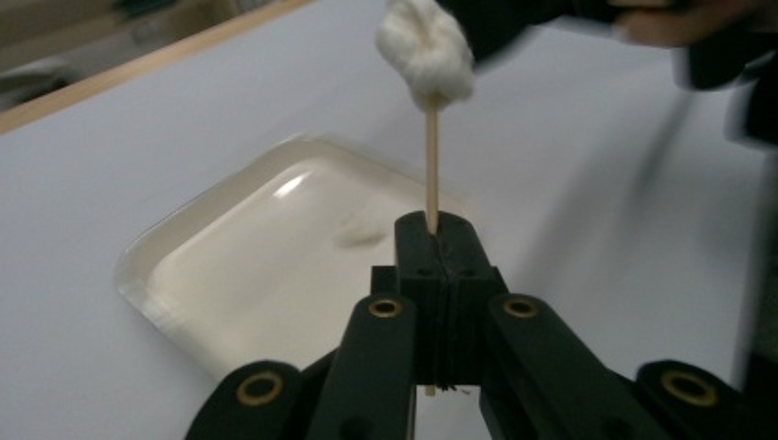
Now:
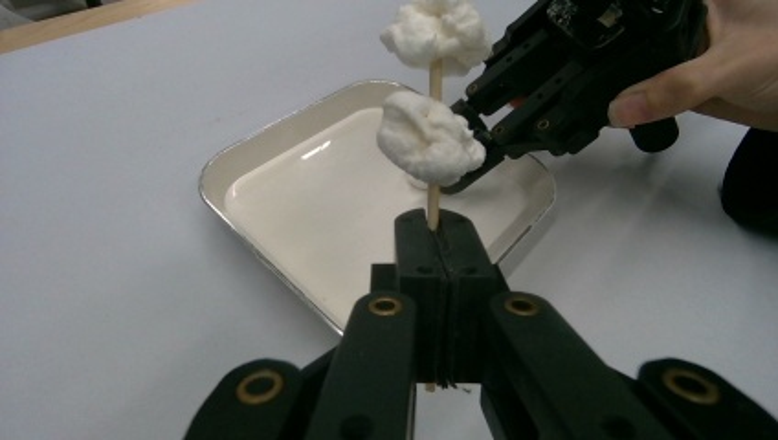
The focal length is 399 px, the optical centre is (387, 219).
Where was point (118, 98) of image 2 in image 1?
[52, 191]
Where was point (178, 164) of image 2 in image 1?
[109, 251]
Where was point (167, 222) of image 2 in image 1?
[96, 315]
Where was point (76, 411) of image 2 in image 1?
out of view
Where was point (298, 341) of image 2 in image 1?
hidden
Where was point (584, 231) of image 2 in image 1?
[513, 256]
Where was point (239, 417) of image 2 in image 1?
on the gripper
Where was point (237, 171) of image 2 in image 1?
[164, 250]
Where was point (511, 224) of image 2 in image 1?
hidden
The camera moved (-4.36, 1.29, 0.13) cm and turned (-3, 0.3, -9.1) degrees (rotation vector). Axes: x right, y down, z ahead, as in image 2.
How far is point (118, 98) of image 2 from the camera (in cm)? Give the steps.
In image 1: (52, 191)
Lens distortion: small
With the camera's turn undone = (52, 191) rotated by (3, -0.3, 9.1) degrees = (56, 116)
Parallax in x = 56 − 118 = -62 px
Pixels from centre = 56 − 387 = -331 px
Depth = (focal length × move right − pixels from centre × move ahead) ÷ parallax = (399 × (-4.36) − (-331) × 0.13) ÷ (-62) = (-1739.64 − (-43.03)) ÷ (-62) = -1696.61 ÷ (-62) = 27.4 cm
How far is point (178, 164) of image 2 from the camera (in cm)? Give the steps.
In image 1: (109, 251)
Lens distortion: small
With the camera's turn undone = (109, 251) rotated by (3, -0.3, 9.1) degrees = (106, 186)
Parallax in x = 106 − 178 = -72 px
Pixels from centre = 106 − 387 = -281 px
Depth = (focal length × move right − pixels from centre × move ahead) ÷ parallax = (399 × (-4.36) − (-281) × 0.13) ÷ (-72) = (-1739.64 − (-36.53)) ÷ (-72) = -1703.11 ÷ (-72) = 23.7 cm
